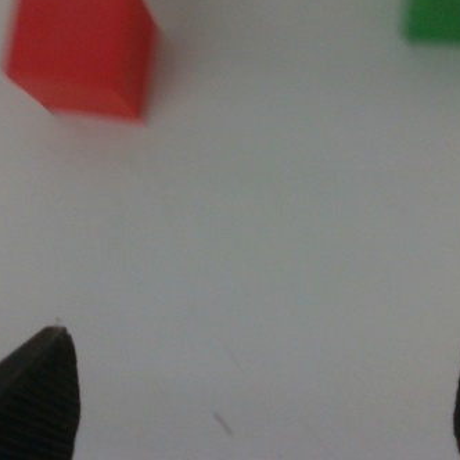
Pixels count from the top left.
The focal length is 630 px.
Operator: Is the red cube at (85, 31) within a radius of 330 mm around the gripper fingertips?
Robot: Yes.
